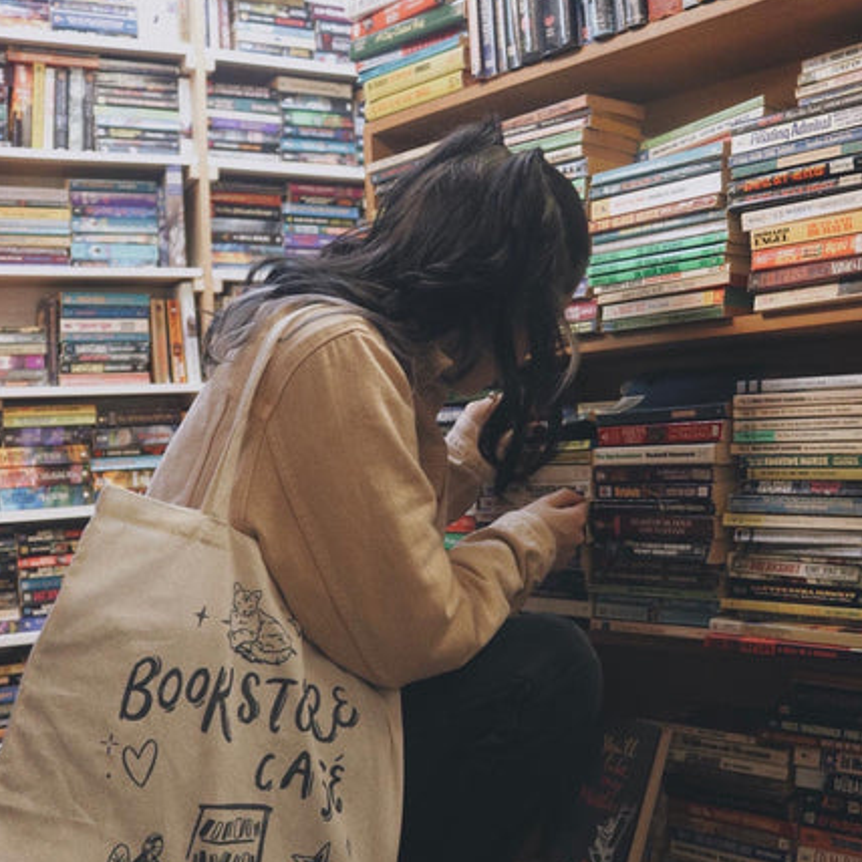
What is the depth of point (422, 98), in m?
1.626
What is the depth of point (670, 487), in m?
1.396
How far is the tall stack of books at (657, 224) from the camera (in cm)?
135.5
